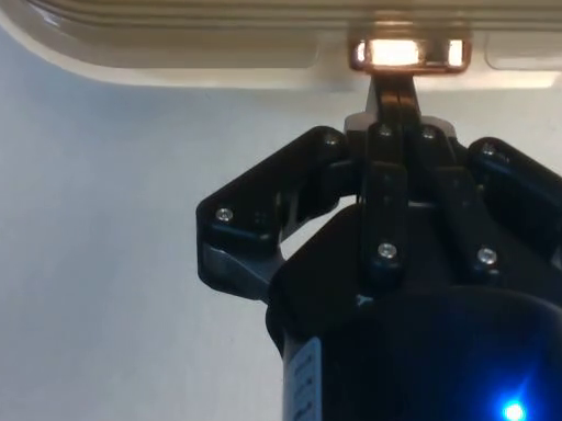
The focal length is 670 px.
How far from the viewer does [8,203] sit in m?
0.479

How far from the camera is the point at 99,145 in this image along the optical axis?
463 mm

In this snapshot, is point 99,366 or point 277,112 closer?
point 277,112

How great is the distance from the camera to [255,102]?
0.450m

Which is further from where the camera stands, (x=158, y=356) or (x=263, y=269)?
(x=158, y=356)

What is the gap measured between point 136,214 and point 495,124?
0.257 m

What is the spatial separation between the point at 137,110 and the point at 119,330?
0.171 meters

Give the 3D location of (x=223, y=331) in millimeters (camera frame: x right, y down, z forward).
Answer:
(-44, 92, 509)

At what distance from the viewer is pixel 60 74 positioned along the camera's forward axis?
44.6 cm

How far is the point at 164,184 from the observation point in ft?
1.546

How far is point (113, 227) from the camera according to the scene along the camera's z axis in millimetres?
483

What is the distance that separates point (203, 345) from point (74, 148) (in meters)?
0.175

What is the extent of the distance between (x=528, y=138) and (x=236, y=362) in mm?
270

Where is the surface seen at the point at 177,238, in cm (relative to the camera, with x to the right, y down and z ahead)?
(-7.5, 2.0, 48.5)

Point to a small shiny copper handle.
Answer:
(407, 53)

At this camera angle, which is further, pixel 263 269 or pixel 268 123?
pixel 268 123

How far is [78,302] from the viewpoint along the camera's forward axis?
503 millimetres

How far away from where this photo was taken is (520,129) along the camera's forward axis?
1.483 ft
